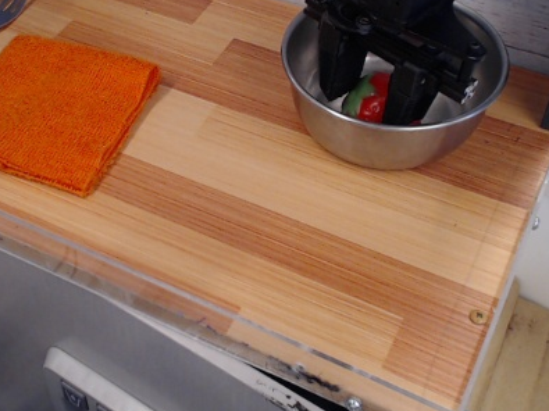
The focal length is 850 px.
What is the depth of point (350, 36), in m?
0.438
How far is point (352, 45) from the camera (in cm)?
44.5
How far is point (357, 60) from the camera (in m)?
0.459
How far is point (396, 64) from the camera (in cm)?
42.3
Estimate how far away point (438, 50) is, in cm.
40.7
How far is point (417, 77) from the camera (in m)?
0.403
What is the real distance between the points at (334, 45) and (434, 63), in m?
0.055
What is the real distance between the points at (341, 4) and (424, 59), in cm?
5.4
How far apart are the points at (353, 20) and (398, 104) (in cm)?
5.1
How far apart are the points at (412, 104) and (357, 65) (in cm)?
5.6
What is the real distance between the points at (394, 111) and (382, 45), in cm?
3.4
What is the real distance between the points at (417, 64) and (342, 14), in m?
0.050
